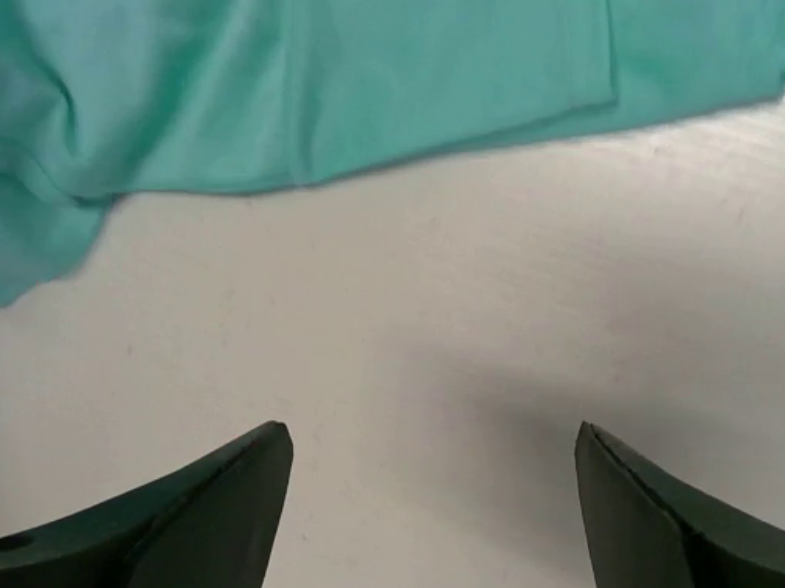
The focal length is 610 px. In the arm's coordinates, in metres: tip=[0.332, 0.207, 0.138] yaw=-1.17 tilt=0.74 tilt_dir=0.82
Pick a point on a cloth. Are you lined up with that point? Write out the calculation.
Cloth: at (104, 92)
Going straight down, the gripper lands at: (542, 351)
Gap right in the image ~ -0.197 m
Gap up in the image ~ 0.111 m
Image right, in the arm's axes = (cos(yaw), sin(yaw)) = (cos(-1.17), sin(-1.17)) = (0.390, -0.921)
Image up, in the arm's axes = (-sin(yaw), cos(yaw)) = (0.921, 0.390)
Move = gap right * image right + gap up * image up = -0.197 * (0.390, -0.921) + 0.111 * (0.921, 0.390) = (0.025, 0.225) m
Goal = tip + move = (0.332, 0.207) + (0.025, 0.225) = (0.357, 0.432) m
Distance to move = sqrt(0.025**2 + 0.225**2) = 0.226 m
Lined up (within 0.02 m)? 0.226 >= 0.02, so no
